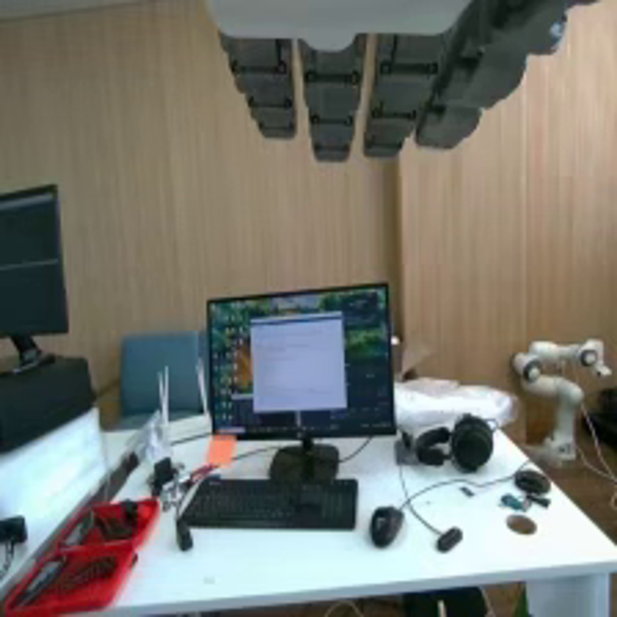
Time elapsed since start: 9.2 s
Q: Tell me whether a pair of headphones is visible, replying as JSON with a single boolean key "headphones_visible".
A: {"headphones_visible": true}
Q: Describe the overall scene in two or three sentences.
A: A white desk holds a lit computer screen, a black keyboard, a mouse, headphones, and assorted cables and small parts. A red tray with tools or parts sits at the left, and a white robot arm stands at the right in front of wood-paneled walls. Dark gripper fingers hang into view from the top of the image.
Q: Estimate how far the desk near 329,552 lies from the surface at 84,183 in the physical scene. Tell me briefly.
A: roughly 2.78 m
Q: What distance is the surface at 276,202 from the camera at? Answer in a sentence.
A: Its depth is about 2.74 m.
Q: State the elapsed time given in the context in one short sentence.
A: The elapsed time is 9.2 s.
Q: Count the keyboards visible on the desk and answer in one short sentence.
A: There is one keyboard on the desk.
